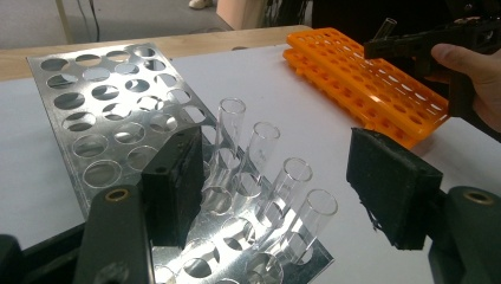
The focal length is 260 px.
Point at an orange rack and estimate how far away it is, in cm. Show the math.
Position in the image: (395, 105)
Endpoints: (287, 38), (433, 130)
Apparent size = sqrt((433 - 287)^2 + (130 - 38)^2) = 173 px
Real size: about 23.8 cm
Distance = focal length * real size / apparent size = 260 * 23.8 / 173 = 35.8 cm
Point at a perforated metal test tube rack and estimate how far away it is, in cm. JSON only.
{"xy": [121, 101], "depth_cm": 18.7}
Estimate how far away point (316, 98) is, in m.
0.38
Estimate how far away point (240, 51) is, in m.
0.43
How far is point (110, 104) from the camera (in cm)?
18.3
